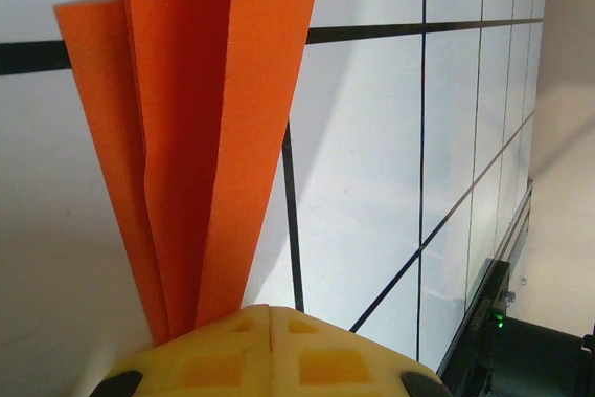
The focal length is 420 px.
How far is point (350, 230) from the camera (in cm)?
13.7
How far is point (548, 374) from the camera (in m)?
0.282
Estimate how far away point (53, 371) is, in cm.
6.3
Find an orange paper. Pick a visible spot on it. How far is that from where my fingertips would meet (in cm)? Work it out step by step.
Where the fingertips would meet: pixel (264, 328), depth ≈ 9.4 cm
Orange paper: pixel (91, 27), depth ≈ 6.1 cm
Ahead = object depth - fingertip depth = 6.1 - 9.4 = -3.3 cm
Right of the fingertips ≈ -2.6 cm
Down from the fingertips ≈ -5.6 cm
Total distance = sqrt(ahead^2 + right^2 + down^2) = sqrt((-3.3)^2 + (-2.6)^2 + (-5.6)^2) = 7.0 cm
